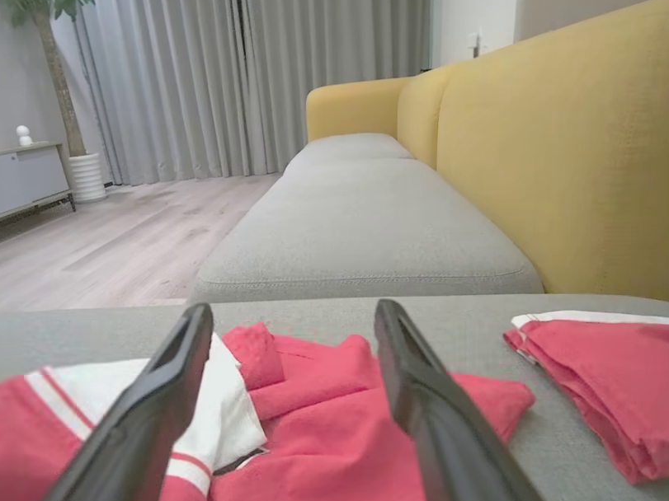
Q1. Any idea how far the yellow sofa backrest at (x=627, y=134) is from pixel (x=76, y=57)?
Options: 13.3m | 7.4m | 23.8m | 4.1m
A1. 4.1m

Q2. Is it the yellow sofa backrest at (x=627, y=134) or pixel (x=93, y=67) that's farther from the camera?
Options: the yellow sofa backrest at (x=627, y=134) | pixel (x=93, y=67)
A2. pixel (x=93, y=67)

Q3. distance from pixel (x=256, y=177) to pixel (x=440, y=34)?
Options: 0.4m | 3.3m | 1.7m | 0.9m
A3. 1.7m

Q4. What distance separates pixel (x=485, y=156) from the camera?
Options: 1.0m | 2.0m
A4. 1.0m

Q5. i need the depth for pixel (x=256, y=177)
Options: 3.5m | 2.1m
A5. 3.5m

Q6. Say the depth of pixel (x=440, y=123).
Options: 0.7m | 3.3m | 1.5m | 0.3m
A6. 1.5m

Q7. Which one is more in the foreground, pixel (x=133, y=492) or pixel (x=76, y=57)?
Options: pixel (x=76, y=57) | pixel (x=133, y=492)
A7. pixel (x=133, y=492)

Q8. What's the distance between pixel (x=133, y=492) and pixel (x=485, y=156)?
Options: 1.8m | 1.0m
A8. 1.0m

